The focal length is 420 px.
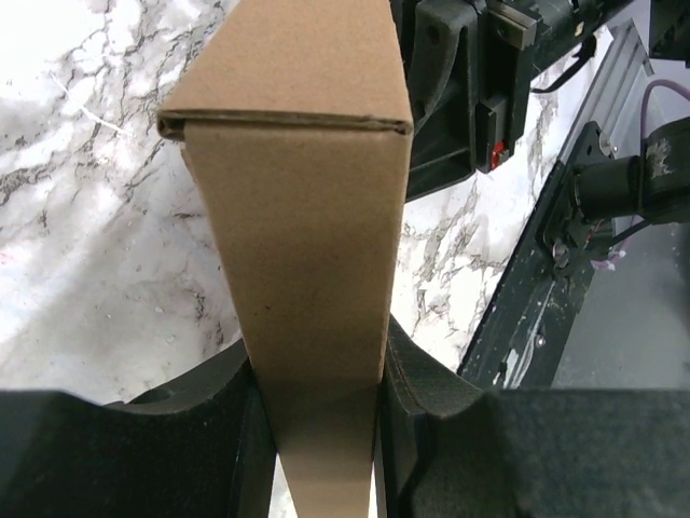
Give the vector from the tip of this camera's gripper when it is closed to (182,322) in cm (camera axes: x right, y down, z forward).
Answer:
(-8.4, 1.3, 8.1)

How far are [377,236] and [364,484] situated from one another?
0.360ft

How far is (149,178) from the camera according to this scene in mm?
223

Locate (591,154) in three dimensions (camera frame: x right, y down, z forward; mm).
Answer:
(289, -131, 499)

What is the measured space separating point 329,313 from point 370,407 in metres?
0.04

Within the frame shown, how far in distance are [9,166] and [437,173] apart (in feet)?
0.69

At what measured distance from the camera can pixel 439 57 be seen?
170 millimetres

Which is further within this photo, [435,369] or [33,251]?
[33,251]

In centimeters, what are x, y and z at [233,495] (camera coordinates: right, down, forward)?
(-2.2, 4.4, 8.0)

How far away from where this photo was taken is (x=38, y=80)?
197 mm

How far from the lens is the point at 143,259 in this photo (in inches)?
8.67

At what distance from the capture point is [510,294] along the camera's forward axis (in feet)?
1.33

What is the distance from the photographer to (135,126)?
22.0 cm

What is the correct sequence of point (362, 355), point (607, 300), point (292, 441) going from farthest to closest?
1. point (607, 300)
2. point (292, 441)
3. point (362, 355)

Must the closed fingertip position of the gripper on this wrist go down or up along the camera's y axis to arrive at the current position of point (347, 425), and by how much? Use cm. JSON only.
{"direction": "down", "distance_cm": 2.3}

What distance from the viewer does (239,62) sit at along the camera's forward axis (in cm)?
6.2

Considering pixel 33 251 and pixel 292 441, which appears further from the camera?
pixel 33 251

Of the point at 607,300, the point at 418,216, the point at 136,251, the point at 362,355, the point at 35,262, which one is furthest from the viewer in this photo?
the point at 607,300

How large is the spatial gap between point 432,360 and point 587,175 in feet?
1.47

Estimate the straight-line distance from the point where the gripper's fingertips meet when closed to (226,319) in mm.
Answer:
115

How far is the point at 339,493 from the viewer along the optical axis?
147mm

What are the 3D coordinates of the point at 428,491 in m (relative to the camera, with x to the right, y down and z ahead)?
(0.011, 0.031, 0.058)

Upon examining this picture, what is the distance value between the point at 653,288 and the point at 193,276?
635mm

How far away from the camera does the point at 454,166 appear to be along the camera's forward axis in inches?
9.37

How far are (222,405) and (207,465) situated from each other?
1.1 cm

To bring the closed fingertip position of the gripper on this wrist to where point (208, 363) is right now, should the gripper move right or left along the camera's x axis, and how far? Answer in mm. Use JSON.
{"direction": "left", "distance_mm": 24}

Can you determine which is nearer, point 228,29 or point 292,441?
point 228,29
